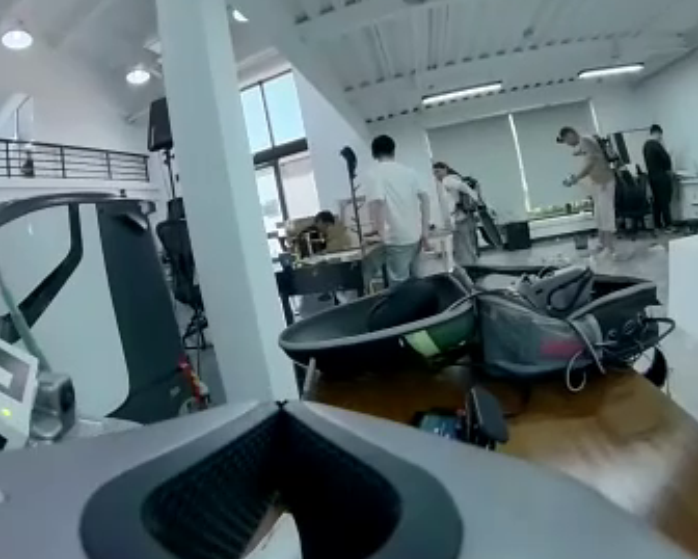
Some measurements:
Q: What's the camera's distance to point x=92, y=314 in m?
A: 0.86
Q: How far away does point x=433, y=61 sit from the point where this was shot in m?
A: 3.48
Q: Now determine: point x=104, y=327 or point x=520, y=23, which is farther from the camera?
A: point x=520, y=23
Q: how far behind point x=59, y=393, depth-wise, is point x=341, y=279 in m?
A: 1.47
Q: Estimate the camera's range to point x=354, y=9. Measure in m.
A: 2.15
